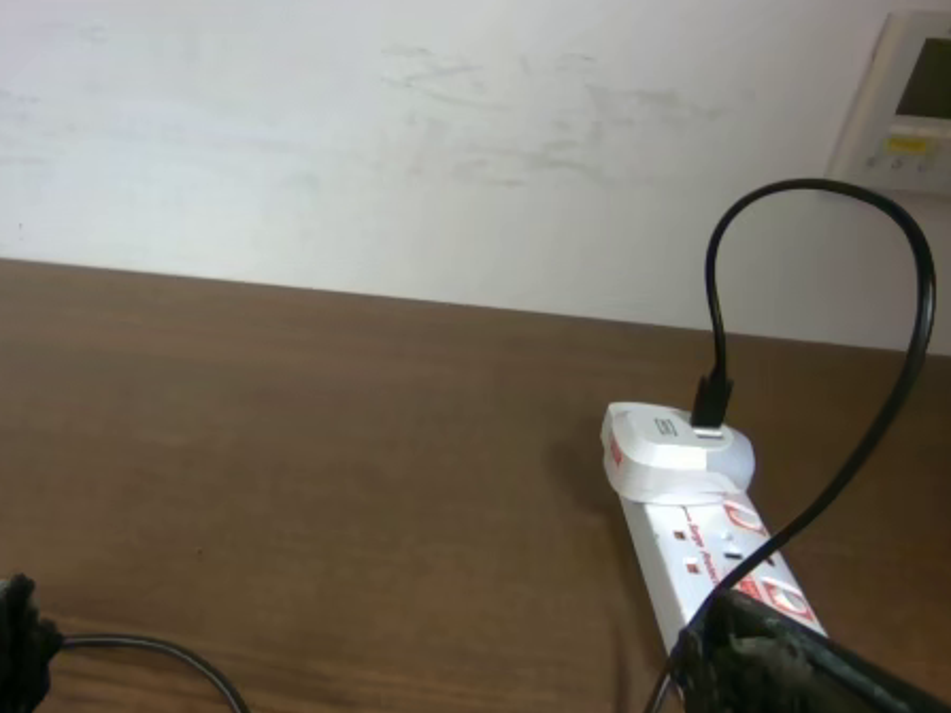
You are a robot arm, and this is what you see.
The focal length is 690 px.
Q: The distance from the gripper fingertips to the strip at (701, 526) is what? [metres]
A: about 0.301 metres
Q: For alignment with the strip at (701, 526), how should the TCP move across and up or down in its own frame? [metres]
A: 0.162 metres to the right / 0.145 metres down
